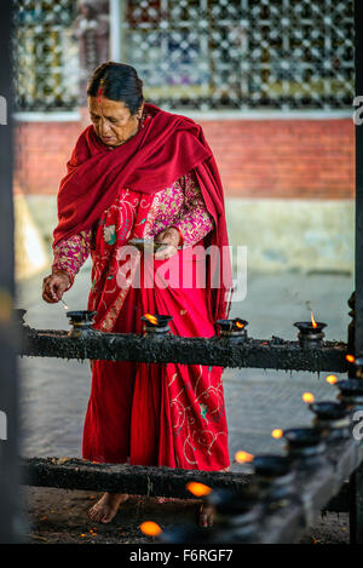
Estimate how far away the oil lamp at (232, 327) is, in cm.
500.2
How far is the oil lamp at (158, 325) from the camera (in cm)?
515.5
